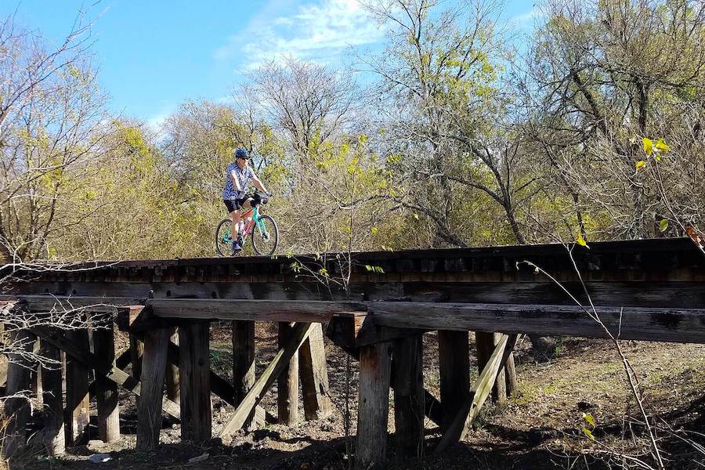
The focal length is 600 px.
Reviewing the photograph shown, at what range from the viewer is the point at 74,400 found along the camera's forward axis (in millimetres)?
8672

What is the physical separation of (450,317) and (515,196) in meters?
8.88

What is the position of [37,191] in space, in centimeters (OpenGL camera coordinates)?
(-604, 83, -1153)

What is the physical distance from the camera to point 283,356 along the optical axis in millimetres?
8055

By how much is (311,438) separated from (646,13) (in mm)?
9255

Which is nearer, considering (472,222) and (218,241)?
(218,241)

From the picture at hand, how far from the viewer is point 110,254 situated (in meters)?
15.0

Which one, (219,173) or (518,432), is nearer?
(518,432)

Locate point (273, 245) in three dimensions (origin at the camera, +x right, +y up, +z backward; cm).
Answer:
(-111, -15, -847)

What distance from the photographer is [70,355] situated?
8297 millimetres

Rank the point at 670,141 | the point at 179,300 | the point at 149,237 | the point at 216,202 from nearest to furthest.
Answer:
the point at 179,300 < the point at 670,141 < the point at 149,237 < the point at 216,202

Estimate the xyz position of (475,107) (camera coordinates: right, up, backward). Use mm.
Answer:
(2634, 2735, -12938)

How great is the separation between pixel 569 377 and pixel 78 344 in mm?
7424

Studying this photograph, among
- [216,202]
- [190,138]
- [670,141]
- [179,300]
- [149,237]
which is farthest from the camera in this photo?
[190,138]

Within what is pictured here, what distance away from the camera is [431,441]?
701cm

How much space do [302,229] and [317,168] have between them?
2.16m

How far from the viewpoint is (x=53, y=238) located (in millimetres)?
13234

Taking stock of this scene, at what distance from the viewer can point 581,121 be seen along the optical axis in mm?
11844

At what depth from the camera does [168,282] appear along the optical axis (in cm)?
704

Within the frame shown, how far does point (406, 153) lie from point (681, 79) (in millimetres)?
5315

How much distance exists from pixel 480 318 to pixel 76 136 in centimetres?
732

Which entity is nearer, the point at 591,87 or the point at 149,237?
the point at 591,87

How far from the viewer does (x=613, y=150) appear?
9266 mm
